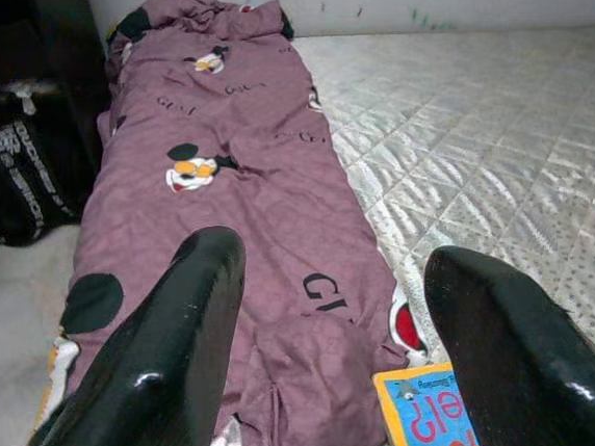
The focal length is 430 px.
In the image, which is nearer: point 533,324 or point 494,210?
point 533,324

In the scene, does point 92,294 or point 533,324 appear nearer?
point 533,324

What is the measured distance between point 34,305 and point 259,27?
36.07 inches

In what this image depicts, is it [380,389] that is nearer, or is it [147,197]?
[380,389]

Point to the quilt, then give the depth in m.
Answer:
(215,186), 0.691 m

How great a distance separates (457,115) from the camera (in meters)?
0.921

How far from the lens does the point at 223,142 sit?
77.6 cm

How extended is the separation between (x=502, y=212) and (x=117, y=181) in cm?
62.9

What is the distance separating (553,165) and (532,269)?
30.6cm

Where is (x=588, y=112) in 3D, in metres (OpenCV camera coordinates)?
(0.667, -0.253, 0.948)

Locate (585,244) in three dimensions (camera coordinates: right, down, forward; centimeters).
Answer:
(42.4, 3.2, 60.8)

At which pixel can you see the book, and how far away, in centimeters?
(434, 431), 38.9 centimeters

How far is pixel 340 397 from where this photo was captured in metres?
0.347

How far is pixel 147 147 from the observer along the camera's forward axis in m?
0.787

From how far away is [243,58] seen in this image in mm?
1072

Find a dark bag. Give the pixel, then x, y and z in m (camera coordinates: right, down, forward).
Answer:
(28,156), at (-0.667, -0.165, 1.067)

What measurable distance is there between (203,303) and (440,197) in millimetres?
678

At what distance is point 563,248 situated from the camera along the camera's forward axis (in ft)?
1.969

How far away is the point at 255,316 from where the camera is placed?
48.3 cm

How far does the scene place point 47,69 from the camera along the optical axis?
96.6cm
